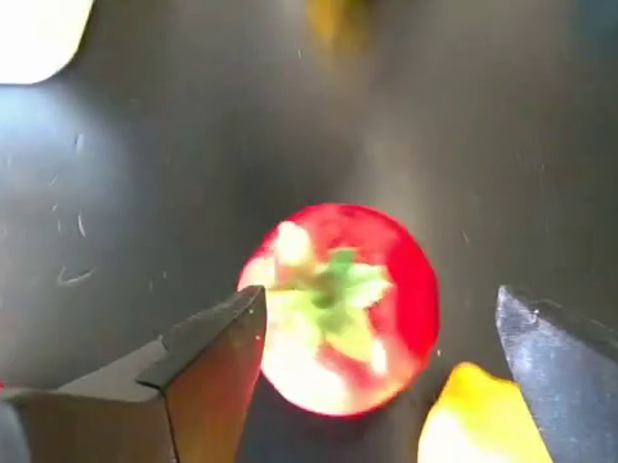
further back: the red tomato located at x=340, y=309 or the spot at pixel x=536, y=165 = spot at pixel x=536, y=165
est. distance the spot at pixel x=243, y=190 to the red tomato located at x=340, y=309 (cm) = 10
farther from lens, the spot at pixel x=280, y=418 or the spot at pixel x=213, y=232 = spot at pixel x=213, y=232
the spot at pixel x=340, y=90 depth value (cm) = 22
nearer to lens (the spot at pixel x=492, y=243 / the spot at pixel x=353, y=296) = spot at pixel x=353, y=296
depth reading for the spot at pixel x=243, y=190 (cm) = 20
measured distance the spot at pixel x=280, y=418 to the spot at pixel x=353, y=296 (cm) = 8
